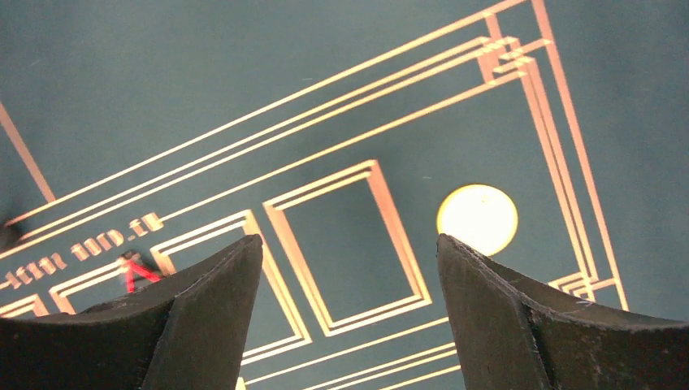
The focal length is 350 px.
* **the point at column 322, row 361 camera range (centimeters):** 26.1
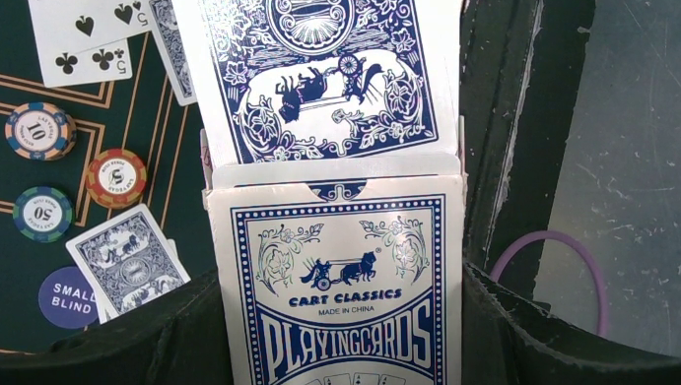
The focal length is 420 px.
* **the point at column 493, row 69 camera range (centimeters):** 34.4
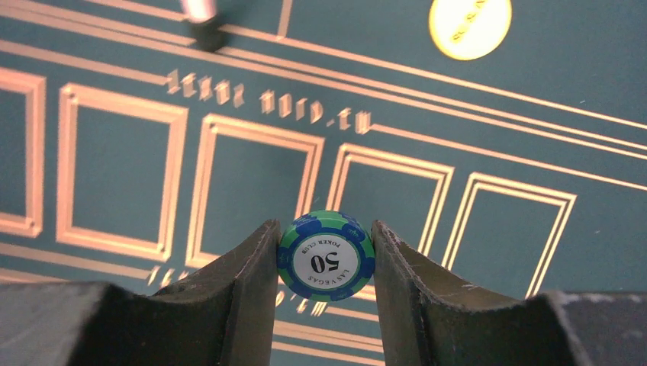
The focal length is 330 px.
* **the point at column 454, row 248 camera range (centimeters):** 23.9
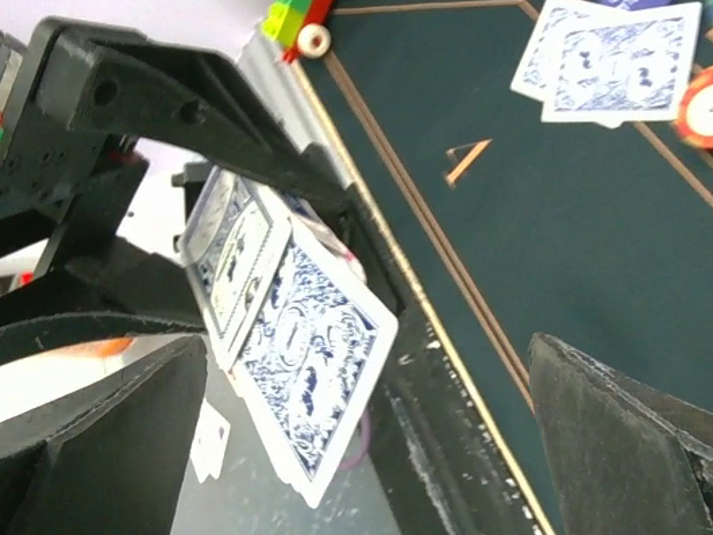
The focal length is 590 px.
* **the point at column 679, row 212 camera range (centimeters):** 31.8
